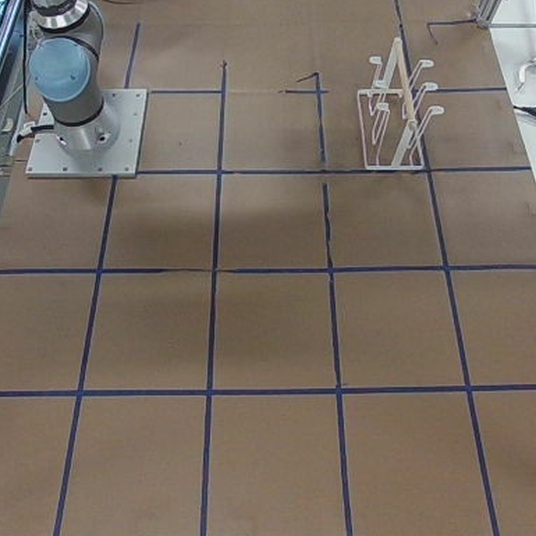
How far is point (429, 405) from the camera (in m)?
0.929
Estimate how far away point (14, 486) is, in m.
0.870
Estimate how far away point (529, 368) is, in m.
0.956
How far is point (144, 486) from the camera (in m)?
0.871
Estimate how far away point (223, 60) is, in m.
1.350
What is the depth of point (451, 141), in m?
1.218
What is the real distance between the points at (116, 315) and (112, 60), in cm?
69.1
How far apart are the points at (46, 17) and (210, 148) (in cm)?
43.9
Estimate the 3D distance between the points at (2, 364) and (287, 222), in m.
0.622
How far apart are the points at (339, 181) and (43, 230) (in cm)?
65.6
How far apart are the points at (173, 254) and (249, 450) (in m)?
0.408
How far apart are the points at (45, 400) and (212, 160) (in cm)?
59.2
